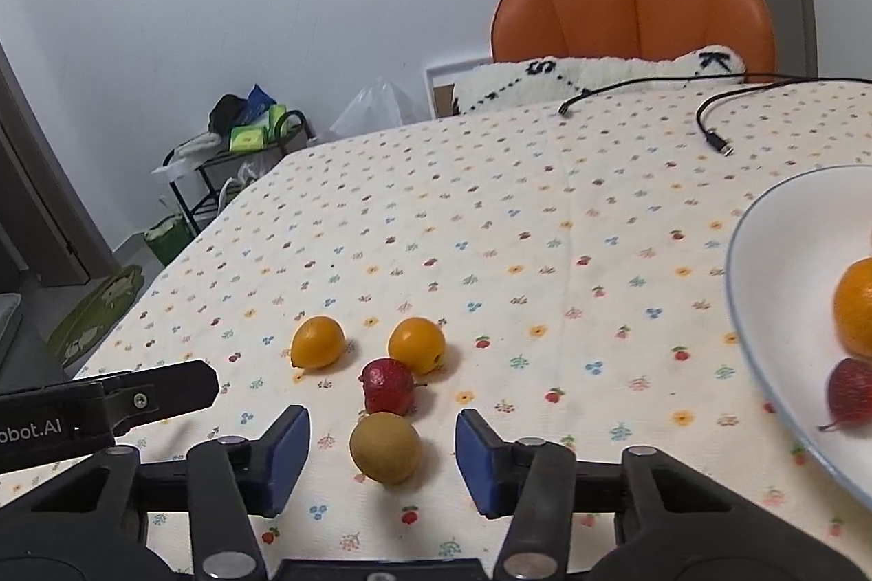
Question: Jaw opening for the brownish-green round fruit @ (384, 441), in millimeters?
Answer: Approx. 27 mm.

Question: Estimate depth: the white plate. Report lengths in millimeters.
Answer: Approx. 173 mm.

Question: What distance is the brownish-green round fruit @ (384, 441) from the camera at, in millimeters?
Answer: Approx. 178 mm.

